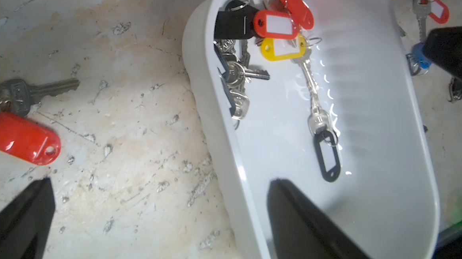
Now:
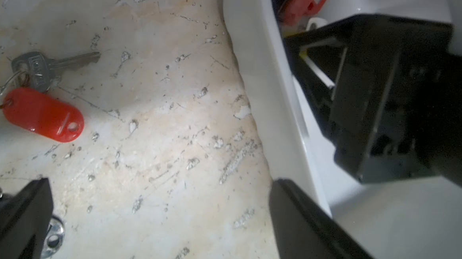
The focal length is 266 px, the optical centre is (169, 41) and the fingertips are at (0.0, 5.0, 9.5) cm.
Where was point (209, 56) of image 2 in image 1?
[181, 86]
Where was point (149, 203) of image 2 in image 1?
[120, 224]
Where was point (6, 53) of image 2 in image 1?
out of view
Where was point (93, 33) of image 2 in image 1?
[73, 62]
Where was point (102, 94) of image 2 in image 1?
[80, 119]
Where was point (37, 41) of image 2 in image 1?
[20, 69]
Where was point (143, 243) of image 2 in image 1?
out of view
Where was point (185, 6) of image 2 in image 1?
[161, 39]
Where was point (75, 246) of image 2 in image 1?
out of view
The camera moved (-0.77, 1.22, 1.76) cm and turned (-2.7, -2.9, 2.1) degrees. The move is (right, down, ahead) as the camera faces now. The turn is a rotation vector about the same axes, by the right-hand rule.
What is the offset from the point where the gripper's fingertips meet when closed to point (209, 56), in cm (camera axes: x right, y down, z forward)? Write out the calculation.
Match in image 1: (181, 86)
Lens distortion: small, but non-square pixels can throw off triangulation
Depth ≈ 19.5 cm
Right of the camera = (x - centre x) * depth / focal length = (209 - 169) * 19.5 / 266 = 2.9 cm
Down from the camera = (y - centre y) * depth / focal length = (56 - 41) * 19.5 / 266 = 1.1 cm
Offset = (right, down, depth) - fingertips = (2.9, 1.1, 19.5) - (0.0, 5.0, 9.5) = (2.9, -3.9, 10.0) cm
If I closed now, would that point be between the fingertips? no
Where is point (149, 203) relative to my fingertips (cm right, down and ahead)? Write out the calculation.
Match in image 1: (120, 224)
Lens distortion: small
With the camera's turn undone = (120, 224) rotated by (2.7, 2.9, -2.1) degrees = (141, 206)
Parallax in x = 141 - 149 = -8 px, too small to triangulate
Depth ≈ 18.0 cm
Right of the camera ≈ -1.4 cm
Down from the camera ≈ 10.3 cm
Offset = (right, down, depth) - fingertips = (-1.4, 10.3, 18.0) - (0.0, 5.0, 9.5) = (-1.4, 5.3, 8.5) cm
If I closed now, would that point be between the fingertips? no
